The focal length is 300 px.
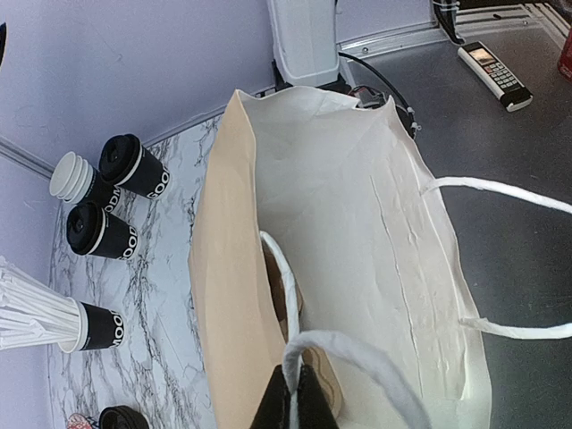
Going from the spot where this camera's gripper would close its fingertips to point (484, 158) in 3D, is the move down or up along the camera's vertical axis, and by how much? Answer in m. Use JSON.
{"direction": "up", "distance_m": 0.135}

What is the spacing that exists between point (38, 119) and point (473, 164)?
2.780ft

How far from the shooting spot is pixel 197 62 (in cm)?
48.3

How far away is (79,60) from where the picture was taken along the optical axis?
0.408 m

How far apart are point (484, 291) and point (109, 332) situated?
0.534 m

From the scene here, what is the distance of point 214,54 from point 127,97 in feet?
0.682

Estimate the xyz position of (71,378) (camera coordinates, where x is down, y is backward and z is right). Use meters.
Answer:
(0.338, -0.466, -0.473)

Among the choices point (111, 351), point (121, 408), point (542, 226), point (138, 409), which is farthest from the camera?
point (111, 351)

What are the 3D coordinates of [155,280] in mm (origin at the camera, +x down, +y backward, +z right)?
(97, -454, -224)

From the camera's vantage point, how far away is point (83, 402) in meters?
0.436

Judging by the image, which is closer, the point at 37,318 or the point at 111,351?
the point at 37,318

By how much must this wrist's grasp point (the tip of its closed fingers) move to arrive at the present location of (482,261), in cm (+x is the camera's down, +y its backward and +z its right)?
(-0.5, -21.1, 22.2)

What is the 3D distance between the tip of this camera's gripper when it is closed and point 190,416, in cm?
38.2

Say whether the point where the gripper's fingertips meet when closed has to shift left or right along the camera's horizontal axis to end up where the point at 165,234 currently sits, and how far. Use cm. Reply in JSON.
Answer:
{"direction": "left", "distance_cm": 21.2}

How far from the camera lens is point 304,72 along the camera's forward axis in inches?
10.33

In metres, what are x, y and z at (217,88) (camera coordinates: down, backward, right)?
(-0.263, -0.552, -0.148)

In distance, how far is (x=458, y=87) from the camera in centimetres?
38.2

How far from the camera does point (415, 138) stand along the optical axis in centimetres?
38.1

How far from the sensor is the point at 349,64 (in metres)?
0.462

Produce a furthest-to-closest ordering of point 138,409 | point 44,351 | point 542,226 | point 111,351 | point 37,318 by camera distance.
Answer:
1. point 44,351
2. point 111,351
3. point 138,409
4. point 37,318
5. point 542,226

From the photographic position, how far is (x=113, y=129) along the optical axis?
0.591 m

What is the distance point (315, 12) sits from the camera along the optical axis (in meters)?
0.206

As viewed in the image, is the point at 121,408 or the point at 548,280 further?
the point at 121,408

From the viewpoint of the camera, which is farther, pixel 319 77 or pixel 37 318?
pixel 37 318

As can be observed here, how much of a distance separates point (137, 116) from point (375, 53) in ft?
1.645

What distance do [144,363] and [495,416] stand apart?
0.503 meters

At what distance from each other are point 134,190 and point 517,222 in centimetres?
56.6
